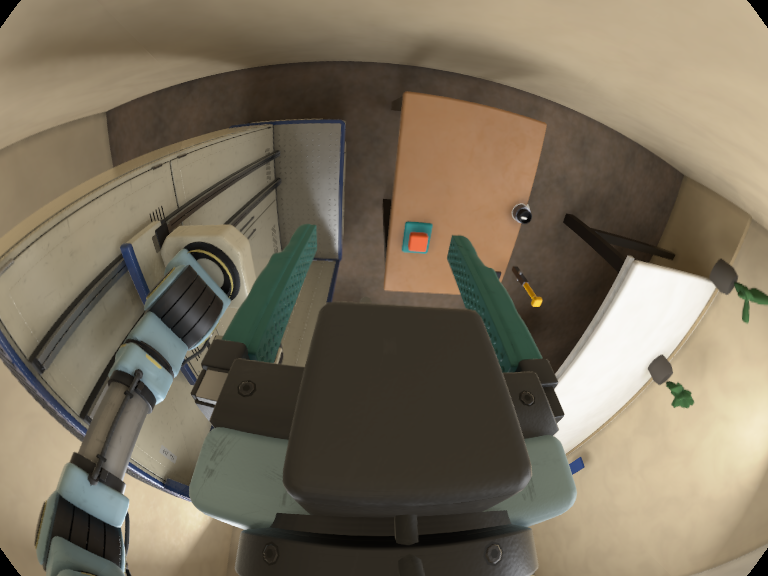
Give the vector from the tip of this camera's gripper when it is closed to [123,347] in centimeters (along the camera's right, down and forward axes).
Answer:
(-34.8, 10.8, 8.6)

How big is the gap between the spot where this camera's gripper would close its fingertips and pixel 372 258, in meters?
1.575

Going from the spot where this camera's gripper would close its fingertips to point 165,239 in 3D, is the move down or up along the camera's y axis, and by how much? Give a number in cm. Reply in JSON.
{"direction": "up", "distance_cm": 6.5}

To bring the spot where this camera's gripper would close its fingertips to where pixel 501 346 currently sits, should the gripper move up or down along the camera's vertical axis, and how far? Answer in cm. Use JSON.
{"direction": "down", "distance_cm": 4.9}

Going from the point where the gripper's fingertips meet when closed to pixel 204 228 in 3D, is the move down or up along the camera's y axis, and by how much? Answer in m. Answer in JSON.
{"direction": "up", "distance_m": 0.083}

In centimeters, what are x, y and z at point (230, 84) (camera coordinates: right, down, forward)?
(-81.4, -107.9, 104.7)

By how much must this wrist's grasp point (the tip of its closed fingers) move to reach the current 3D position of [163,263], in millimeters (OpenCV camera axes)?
(-454, -22, 283)

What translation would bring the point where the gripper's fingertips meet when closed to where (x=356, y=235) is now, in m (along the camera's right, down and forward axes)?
(-0.163, -0.283, 1.468)

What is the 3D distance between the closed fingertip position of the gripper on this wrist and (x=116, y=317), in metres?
0.543

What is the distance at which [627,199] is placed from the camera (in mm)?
1431

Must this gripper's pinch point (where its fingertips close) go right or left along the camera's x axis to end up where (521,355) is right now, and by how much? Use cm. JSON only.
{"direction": "right", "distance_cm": 4.7}

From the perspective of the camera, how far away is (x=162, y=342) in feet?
1.022

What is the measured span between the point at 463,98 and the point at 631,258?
1139mm

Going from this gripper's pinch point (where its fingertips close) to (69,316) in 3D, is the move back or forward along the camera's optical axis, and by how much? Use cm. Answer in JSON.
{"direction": "forward", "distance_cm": 5.5}

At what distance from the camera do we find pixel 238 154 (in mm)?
802

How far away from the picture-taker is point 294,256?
0.415 ft

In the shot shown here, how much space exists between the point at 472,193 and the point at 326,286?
85.1cm

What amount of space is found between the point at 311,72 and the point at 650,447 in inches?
153.74

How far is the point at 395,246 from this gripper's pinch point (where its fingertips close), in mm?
650

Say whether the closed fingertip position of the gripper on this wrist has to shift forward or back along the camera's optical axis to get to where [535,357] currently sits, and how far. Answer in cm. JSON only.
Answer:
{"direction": "back", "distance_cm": 8.2}
